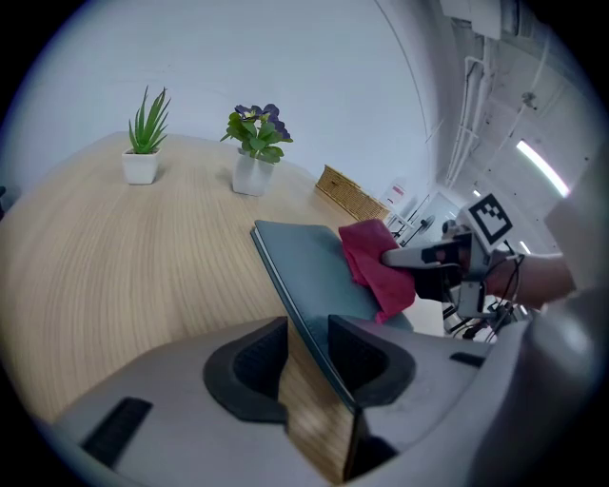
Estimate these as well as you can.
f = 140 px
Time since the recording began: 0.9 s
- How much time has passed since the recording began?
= 0.9 s have passed since the recording began.
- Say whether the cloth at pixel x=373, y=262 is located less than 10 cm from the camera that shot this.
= Nope.
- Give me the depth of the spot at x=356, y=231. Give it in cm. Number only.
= 20.7
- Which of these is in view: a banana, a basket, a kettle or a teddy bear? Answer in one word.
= Basket
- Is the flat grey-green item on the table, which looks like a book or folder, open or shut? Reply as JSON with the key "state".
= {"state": "shut"}
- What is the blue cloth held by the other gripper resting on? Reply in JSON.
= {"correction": "The cloth is red, not blue", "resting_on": "a flat grey-green item that looks like a book or folder"}
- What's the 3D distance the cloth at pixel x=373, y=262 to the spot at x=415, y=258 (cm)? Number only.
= 5.8
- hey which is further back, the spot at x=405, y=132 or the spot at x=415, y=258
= spot at x=405, y=132
